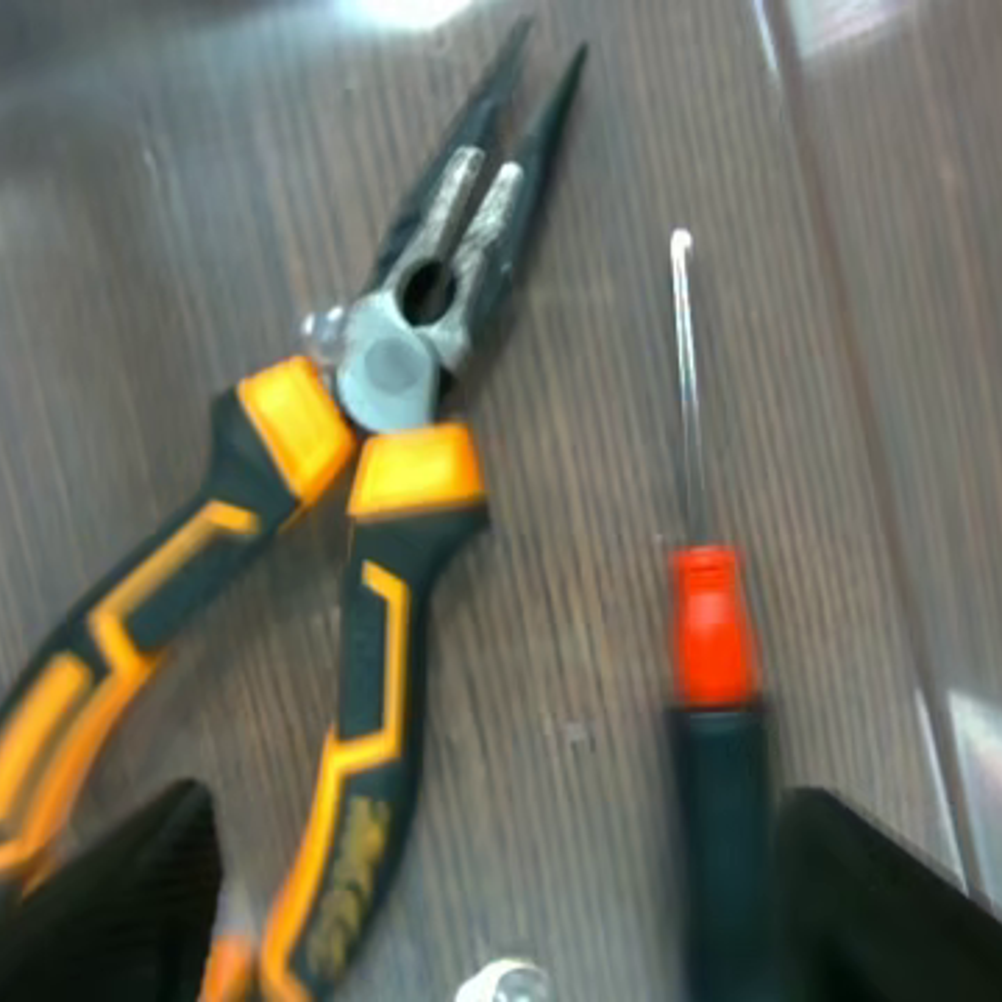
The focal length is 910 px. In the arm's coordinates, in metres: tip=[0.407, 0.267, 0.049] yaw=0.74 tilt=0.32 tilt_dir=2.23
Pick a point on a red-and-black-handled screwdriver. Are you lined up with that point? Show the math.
Red-and-black-handled screwdriver: pixel (719, 747)
Spot straight below the gripper: (496, 666)
Gap right in the image: about 0.035 m
Gap up in the image: about -0.009 m
Image right, in the arm's axes = (cos(yaw), sin(yaw)) = (cos(0.74), sin(0.74)) = (0.738, 0.674)
Image up, in the arm's axes = (-sin(yaw), cos(yaw)) = (-0.674, 0.738)
Move = gap right * image right + gap up * image up = 0.035 * (0.738, 0.674) + (-0.009) * (-0.674, 0.738) = (0.032, 0.017) m
Goal = tip + move = (0.407, 0.267) + (0.032, 0.017) = (0.439, 0.284) m
Distance to move = sqrt(0.032^2 + 0.017^2) = 0.036 m
Lined up (within 0.02 m)? 0.036 >= 0.02, so no
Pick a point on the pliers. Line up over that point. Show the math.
Pliers: pixel (293, 418)
Spot straight below the gripper: (496, 666)
Gap right in the image: about -0.029 m
Gap up in the image: about 0.043 m
Image right, in the arm's axes = (cos(yaw), sin(yaw)) = (cos(0.74), sin(0.74)) = (0.738, 0.674)
Image up, in the arm's axes = (-sin(yaw), cos(yaw)) = (-0.674, 0.738)
Move = gap right * image right + gap up * image up = -0.029 * (0.738, 0.674) + 0.043 * (-0.674, 0.738) = (-0.050, 0.012) m
Goal = tip + move = (0.407, 0.267) + (-0.050, 0.012) = (0.357, 0.279) m
Distance to move = sqrt((-0.050)^2 + 0.012^2) = 0.051 m
Lined up to begin with (within 0.02 m)? 0.051 >= 0.02, so no
